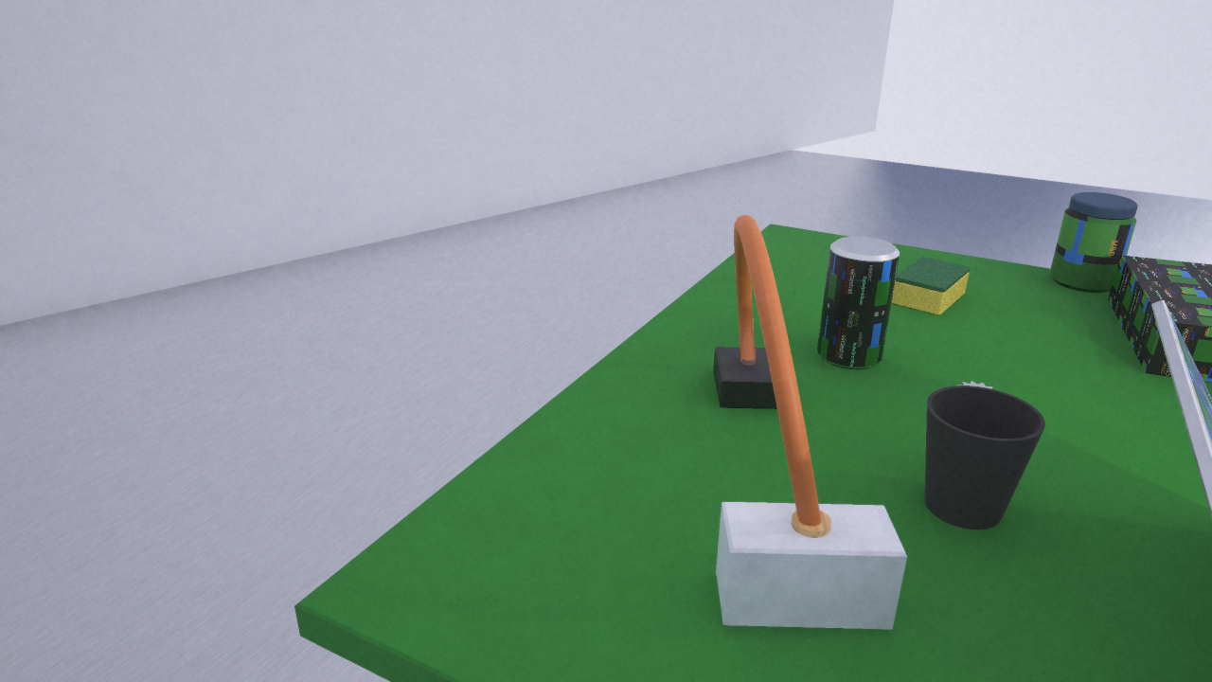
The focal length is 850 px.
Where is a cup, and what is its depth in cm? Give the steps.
Position in the image: (975, 462)
Edges: (937, 517), (997, 390)
Span in the image = sqrt((997 - 937)^2 + (517 - 390)^2) = 140 px
Actual span ≈ 10.7 cm
Distance = focal length * actual span / span in the image = 850 * 10.7 / 140 = 65.0 cm
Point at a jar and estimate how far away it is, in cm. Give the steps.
Position in the image: (1093, 241)
Edges: (1082, 290), (1106, 193)
Span in the image = sqrt((1106 - 1082)^2 + (290 - 193)^2) = 100 px
Actual span ≈ 12.1 cm
Distance = focal length * actual span / span in the image = 850 * 12.1 / 100 = 102.8 cm
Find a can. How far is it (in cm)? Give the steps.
Position in the image: (857, 301)
Edges: (845, 367), (867, 236)
Span in the image = sqrt((867 - 845)^2 + (367 - 236)^2) = 133 px
Actual span ≈ 13.2 cm
Distance = focal length * actual span / span in the image = 850 * 13.2 / 133 = 84.4 cm
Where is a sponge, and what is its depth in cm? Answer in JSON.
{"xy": [930, 285], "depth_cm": 97.5}
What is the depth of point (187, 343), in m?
2.748
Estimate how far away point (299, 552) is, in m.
1.819
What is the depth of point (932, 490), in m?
0.634
